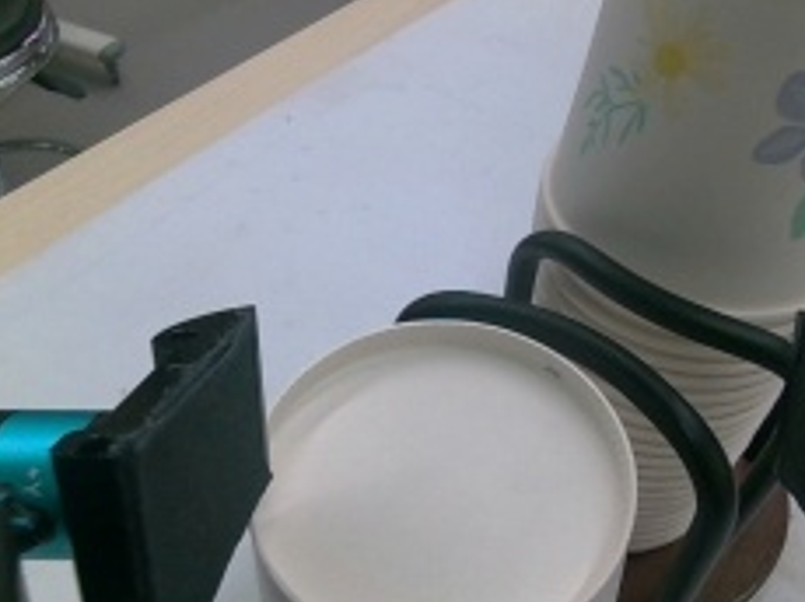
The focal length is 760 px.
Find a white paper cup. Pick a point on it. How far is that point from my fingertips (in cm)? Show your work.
Where the fingertips would meet: at (520, 400), depth ≈ 11.4 cm
White paper cup: at (446, 516), depth ≈ 10.9 cm
Ahead = object depth - fingertip depth = 10.9 - 11.4 = -0.5 cm
Right of the fingertips ≈ -1.1 cm
Down from the fingertips ≈ 1.6 cm
Distance = √(ahead² + right² + down²) = √((-0.5)² + (-1.1)² + 1.6²) = 2.0 cm
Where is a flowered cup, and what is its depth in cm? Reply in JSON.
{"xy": [771, 33], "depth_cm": 11.3}
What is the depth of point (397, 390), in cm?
12.3
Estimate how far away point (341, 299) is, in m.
0.32
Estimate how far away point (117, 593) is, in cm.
7.1
